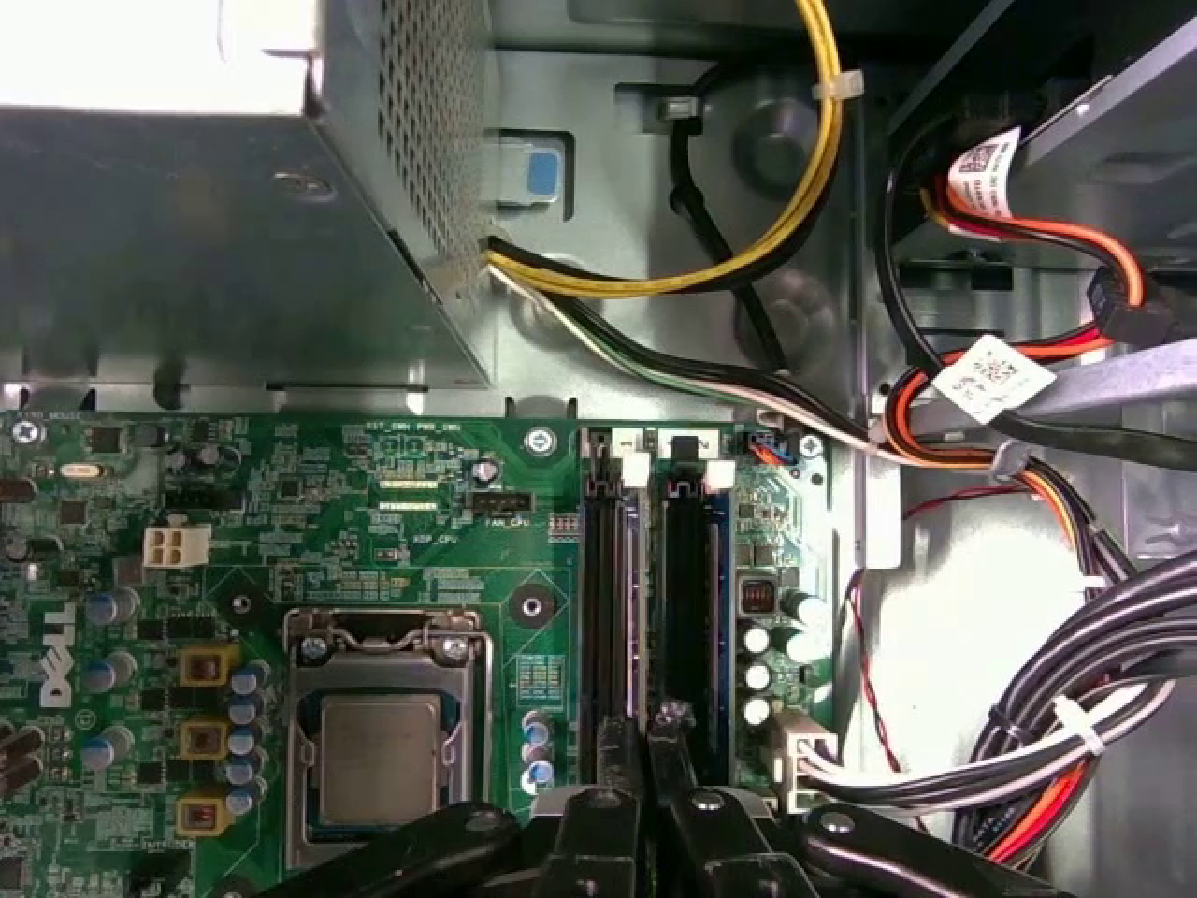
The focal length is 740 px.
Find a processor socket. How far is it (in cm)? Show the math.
Location: (384, 751)
Opposite edges: (315, 762), (440, 762)
Size in pixels = 440 − 315 = 125 px
Real size ≈ 3.1 cm
Distance = focal length × real size / size in pixels = 740 × 3.1 / 125 = 18.4 cm
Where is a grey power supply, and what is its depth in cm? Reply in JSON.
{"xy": [208, 244], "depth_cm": 8.6}
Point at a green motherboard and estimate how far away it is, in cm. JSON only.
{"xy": [468, 543], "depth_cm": 19.6}
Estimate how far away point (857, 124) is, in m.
0.213
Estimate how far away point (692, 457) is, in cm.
18.6
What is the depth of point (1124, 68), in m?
0.121
